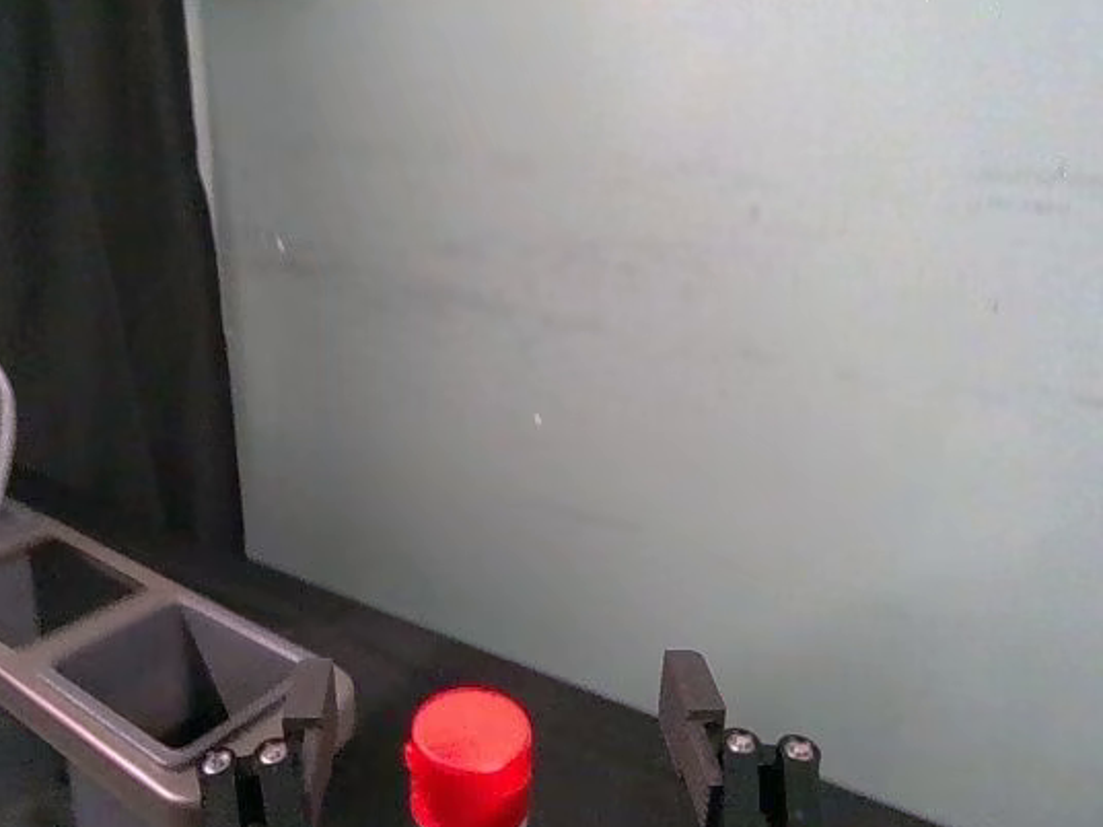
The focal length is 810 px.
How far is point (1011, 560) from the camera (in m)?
0.604
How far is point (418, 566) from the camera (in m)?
0.929
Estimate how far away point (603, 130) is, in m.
0.686
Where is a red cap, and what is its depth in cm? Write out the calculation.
Pixel: (470, 745)
Edge pixels: (408, 766), (531, 766)
Apparent size = 531 - 408 = 123 px
Physical size ~ 2.9 cm
Distance = focal length * physical size / apparent size = 810 * 2.9 / 123 = 19.1 cm
